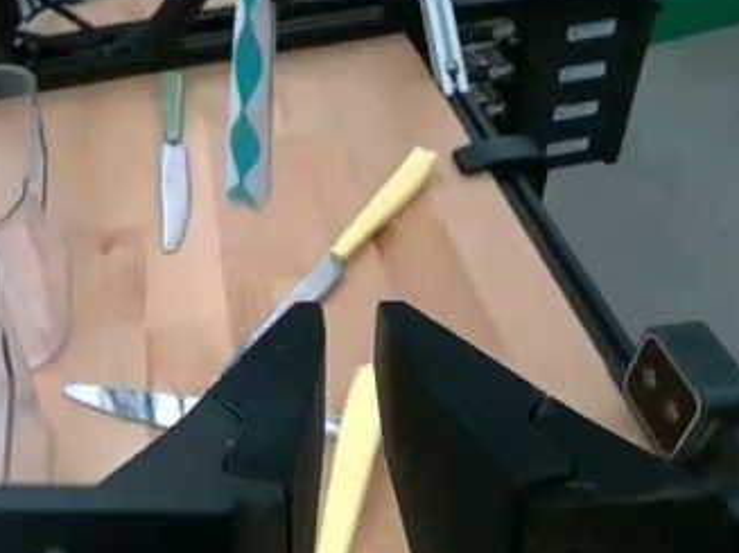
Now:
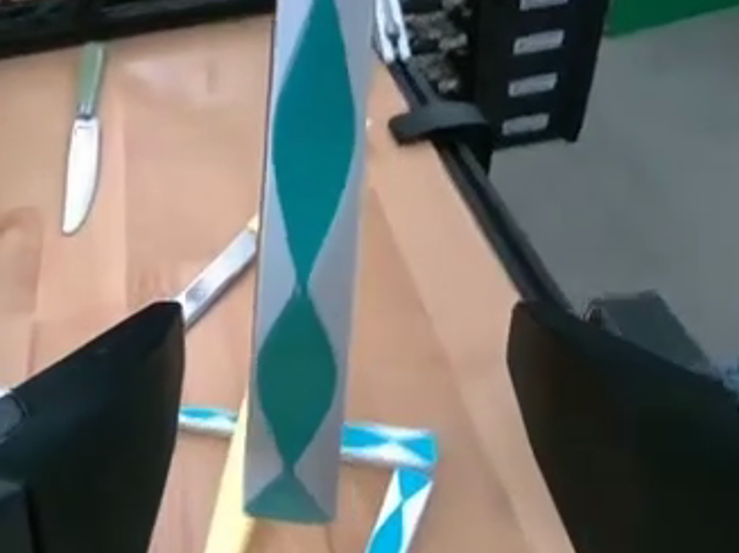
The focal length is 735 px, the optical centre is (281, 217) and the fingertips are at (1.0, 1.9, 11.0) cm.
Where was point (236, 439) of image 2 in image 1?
[341, 440]
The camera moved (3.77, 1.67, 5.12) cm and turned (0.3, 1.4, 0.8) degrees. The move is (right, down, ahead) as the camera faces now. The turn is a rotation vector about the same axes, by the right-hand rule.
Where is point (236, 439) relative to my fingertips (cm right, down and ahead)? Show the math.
Same point in image 1: (341, 440)
Lens distortion: small
Corrected for the turn = (341, 440) rotated by (-0.3, -1.4, -0.8) degrees = (326, 443)
Disparity in x = 326 − 236 = 90 px
Pixels from centre = 326 − 281 = 45 px
Depth = (focal length × move right − pixels from centre × move ahead) ÷ disparity = (735 × 3.77 − 45 × 5.12) ÷ 90 = (2770.95 − 230.4) ÷ 90 = 2540.55 ÷ 90 = 28.2 cm
Right of the camera = (x − centre x) × depth ÷ focal length = (236 − 281) × 28.2 ÷ 735 = -1.7 cm
Down from the camera = (y − centre y) × depth ÷ focal length = (439 − 217) × 28.2 ÷ 735 = 8.5 cm
From the fingertips = (right, down, depth) − fingertips = (-1.7, 8.5, 28.2) − (1.0, 1.9, 11.0) = (-2.7, 6.6, 17.2) cm
Is that point where the fingertips would close? no
